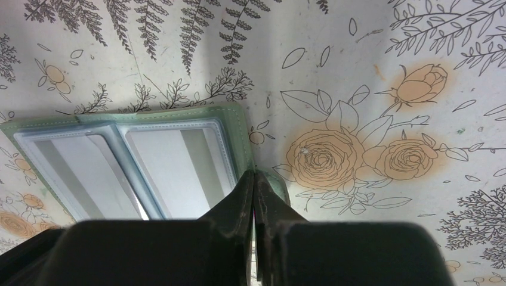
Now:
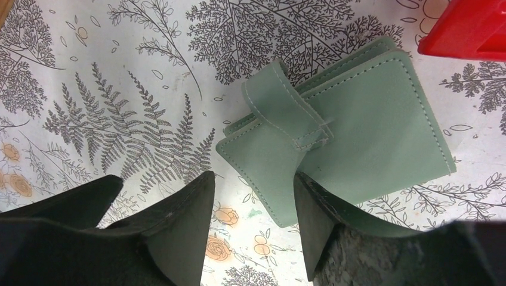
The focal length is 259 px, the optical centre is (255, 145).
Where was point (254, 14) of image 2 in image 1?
out of view
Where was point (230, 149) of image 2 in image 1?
out of view
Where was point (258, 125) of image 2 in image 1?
out of view
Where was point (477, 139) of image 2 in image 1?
[95, 59]
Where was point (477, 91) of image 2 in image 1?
[52, 14]
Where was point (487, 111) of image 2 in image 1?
[76, 30]
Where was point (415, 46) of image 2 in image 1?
out of view
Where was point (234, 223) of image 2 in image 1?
[42, 205]
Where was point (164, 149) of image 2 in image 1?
out of view
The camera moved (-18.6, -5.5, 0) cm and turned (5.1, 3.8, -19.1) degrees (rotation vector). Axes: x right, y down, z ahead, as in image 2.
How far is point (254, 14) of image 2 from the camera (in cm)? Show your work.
Same point in image 1: out of view, so can't triangulate
Depth by eye ~ 13.5 cm
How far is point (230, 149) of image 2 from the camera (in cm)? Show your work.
Same point in image 1: out of view, so can't triangulate
Depth by eye ~ 14.3 cm
